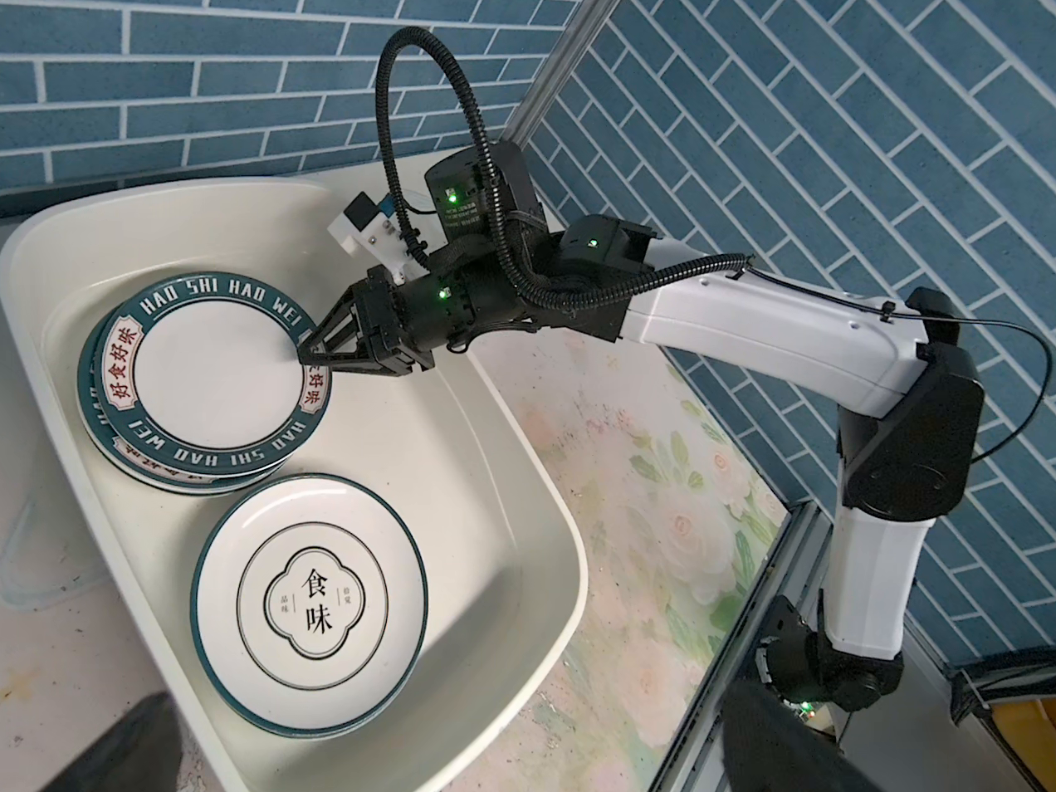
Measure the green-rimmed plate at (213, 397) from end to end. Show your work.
Real span ≈ 17.6 cm
Endpoints: (203, 474), (226, 273)
Apparent span = √((226 − 203)² + (474 − 273)²) = 202 px
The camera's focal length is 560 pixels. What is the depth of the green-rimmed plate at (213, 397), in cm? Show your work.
Depth = focal length × real span / apparent span = 560 × 17.6 / 202 = 48.8 cm
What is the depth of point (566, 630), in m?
0.45
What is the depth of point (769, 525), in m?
0.78
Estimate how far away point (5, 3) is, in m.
0.38
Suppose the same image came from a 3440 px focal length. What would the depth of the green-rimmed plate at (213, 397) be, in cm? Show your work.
Depth = focal length × real span / apparent span = 3440 × 17.6 / 202 = 299.7 cm
